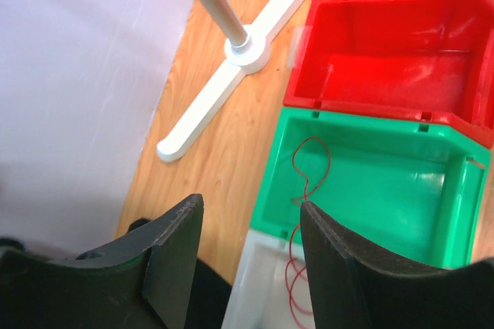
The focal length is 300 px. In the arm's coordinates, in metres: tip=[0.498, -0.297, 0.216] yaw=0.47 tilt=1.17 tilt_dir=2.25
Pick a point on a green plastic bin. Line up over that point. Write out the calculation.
Green plastic bin: pixel (401, 188)
Going straight down, the gripper lands at: (331, 226)
Error right in the image ≈ 0.073 m
Error up in the image ≈ 0.037 m
Image right, in the arm's axes = (cos(yaw), sin(yaw)) = (cos(0.47), sin(0.47)) = (0.892, 0.453)
Image up, in the arm's axes = (-sin(yaw), cos(yaw)) = (-0.453, 0.892)
Move = error right * image right + error up * image up = 0.073 * (0.892, 0.453) + 0.037 * (-0.453, 0.892) = (0.048, 0.066) m
New position = tip + move = (0.498, -0.297) + (0.048, 0.066) = (0.546, -0.231) m
Length of the move = sqrt(0.048^2 + 0.066^2) = 0.082 m
Lined up before the move (within 0.02 m)? 0.082 >= 0.02, so no
